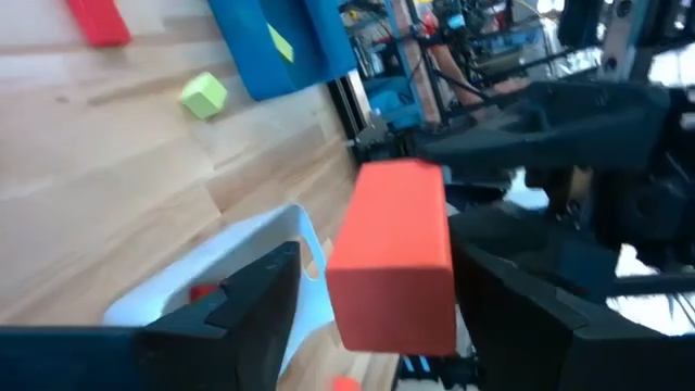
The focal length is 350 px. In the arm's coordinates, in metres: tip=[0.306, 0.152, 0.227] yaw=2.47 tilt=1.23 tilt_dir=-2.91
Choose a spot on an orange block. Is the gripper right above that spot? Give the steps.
Orange block: at (389, 270)
Where the gripper would land: (23, 321)
Offset right in the picture ≈ -0.022 m (measured in the arm's xy plane; from this camera angle, the point appears right of the landing spot)
Offset up in the picture ≈ -0.011 m (measured in the arm's xy plane; from this camera angle, the point appears above the landing spot)
Picture right, in the arm's axes = (cos(yaw), sin(yaw)) = (cos(2.47), sin(2.47)) = (-0.783, 0.622)
Picture up, in the arm's axes = (-sin(yaw), cos(yaw)) = (-0.622, -0.783)
Move = offset right * picture right + offset up * picture up = -0.022 * (-0.783, 0.622) + (-0.011) * (-0.622, -0.783) = (0.024, -0.005) m
Goal = tip + move = (0.306, 0.152) + (0.024, -0.005) = (0.330, 0.147) m
Length of the move = sqrt(0.024^2 + (-0.005)^2) = 0.025 m
Lined up (within 0.02 m)? 0.025 >= 0.02, so no
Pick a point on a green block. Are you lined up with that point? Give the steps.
Green block: at (203, 96)
Where the gripper would land: (23, 321)
Offset right in the picture ≈ 0.059 m
Offset up in the picture ≈ 0.223 m
Picture right, in the arm's axes = (cos(yaw), sin(yaw)) = (cos(2.47), sin(2.47)) = (-0.783, 0.622)
Picture up, in the arm's axes = (-sin(yaw), cos(yaw)) = (-0.622, -0.783)
Move = offset right * picture right + offset up * picture up = 0.059 * (-0.783, 0.622) + 0.223 * (-0.622, -0.783) = (-0.185, -0.138) m
Goal = tip + move = (0.306, 0.152) + (-0.185, -0.138) = (0.121, 0.014) m
Length of the move = sqrt((-0.185)^2 + (-0.138)^2) = 0.231 m
Lined up (within 0.02 m)? 0.231 >= 0.02, so no
